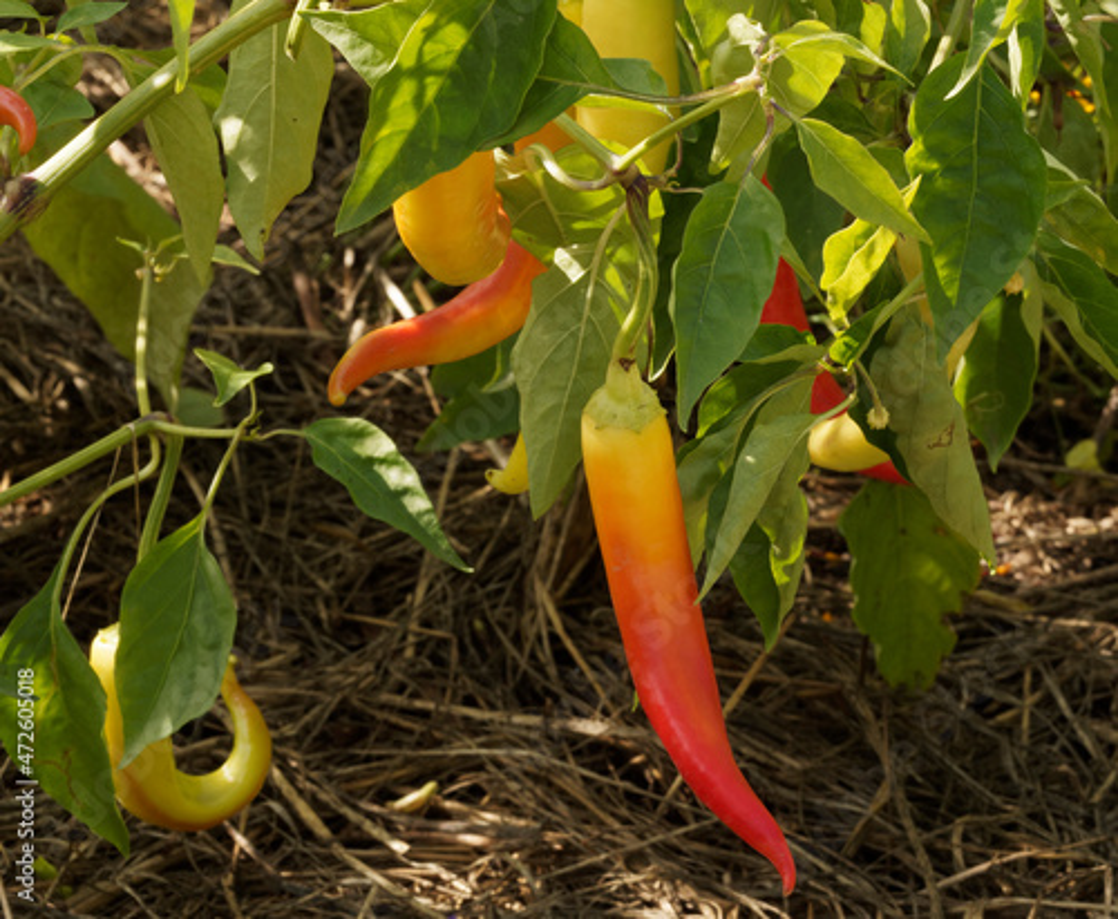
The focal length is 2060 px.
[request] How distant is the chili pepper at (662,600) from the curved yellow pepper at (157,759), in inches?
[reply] 8.8
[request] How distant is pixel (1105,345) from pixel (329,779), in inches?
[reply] 17.2
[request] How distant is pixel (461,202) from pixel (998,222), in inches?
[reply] 6.1
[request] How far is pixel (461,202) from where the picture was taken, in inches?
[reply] 23.7
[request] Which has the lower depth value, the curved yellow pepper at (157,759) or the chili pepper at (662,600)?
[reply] chili pepper
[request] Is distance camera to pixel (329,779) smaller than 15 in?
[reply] nope
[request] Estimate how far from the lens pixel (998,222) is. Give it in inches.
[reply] 21.4
